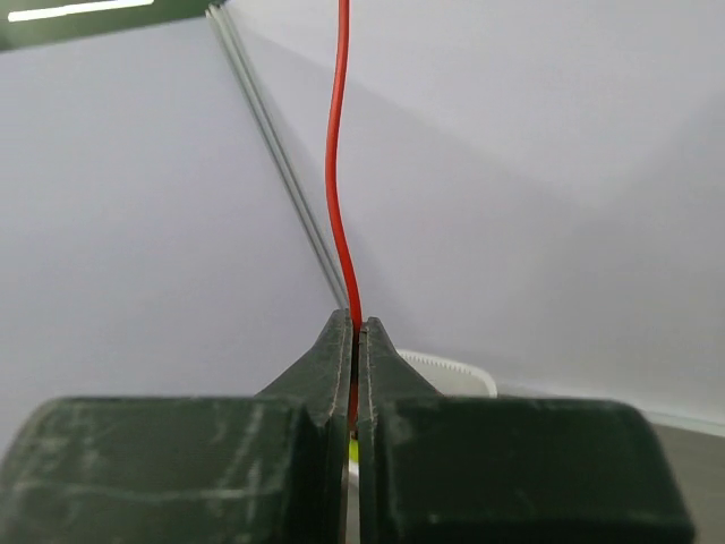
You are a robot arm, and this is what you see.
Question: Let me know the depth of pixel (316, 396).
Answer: 8.1cm

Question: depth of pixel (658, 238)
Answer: 64.2cm

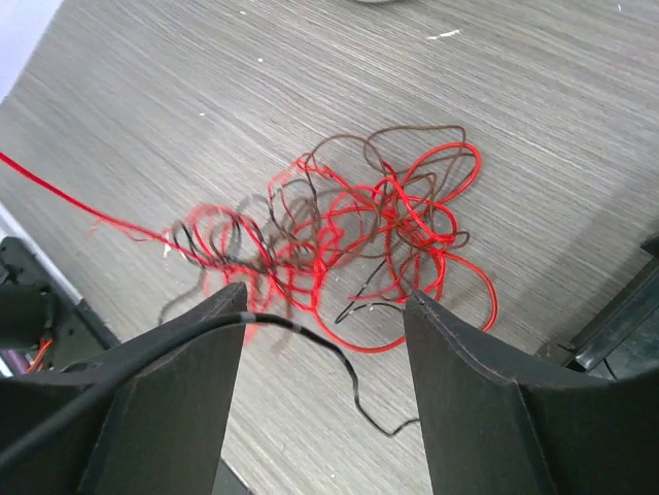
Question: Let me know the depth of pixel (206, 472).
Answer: 10.6cm

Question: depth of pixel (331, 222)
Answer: 31.6cm

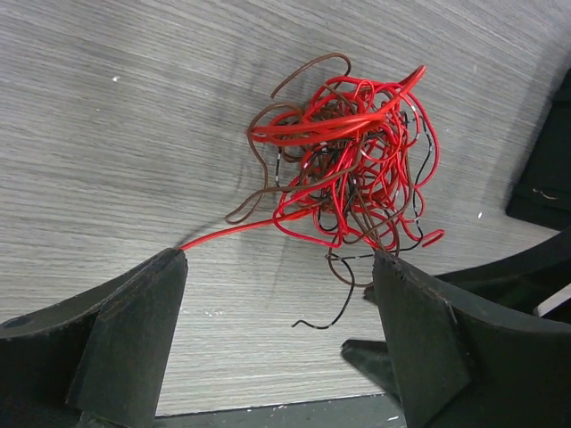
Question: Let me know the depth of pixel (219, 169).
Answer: 21.6cm

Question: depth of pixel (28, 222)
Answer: 18.3cm

